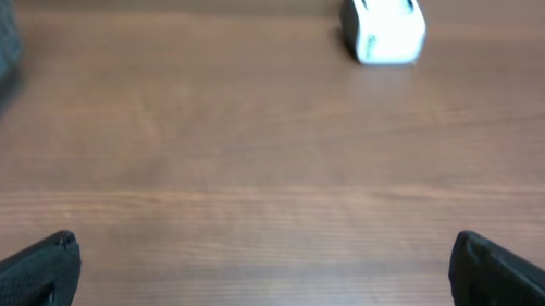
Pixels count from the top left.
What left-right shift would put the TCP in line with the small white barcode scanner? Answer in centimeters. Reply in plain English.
Roughly 16.0 cm right.
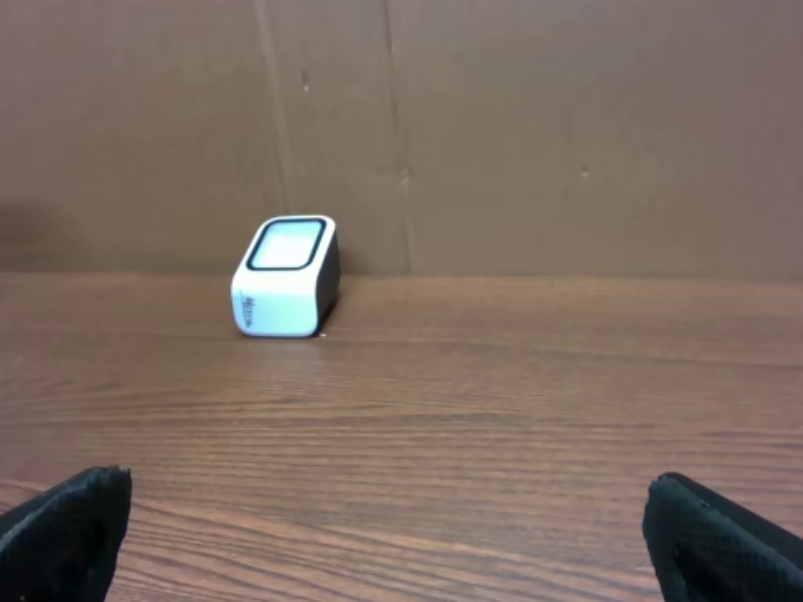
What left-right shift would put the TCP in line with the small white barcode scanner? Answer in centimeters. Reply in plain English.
Roughly 10.0 cm left.
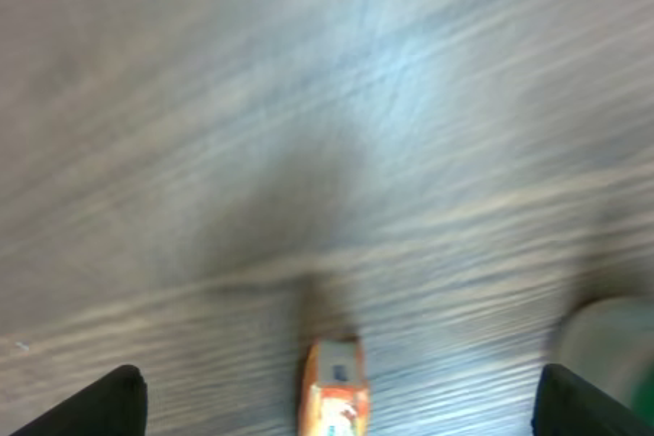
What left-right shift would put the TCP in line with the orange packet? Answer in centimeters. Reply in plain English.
Roughly 0.2 cm right.
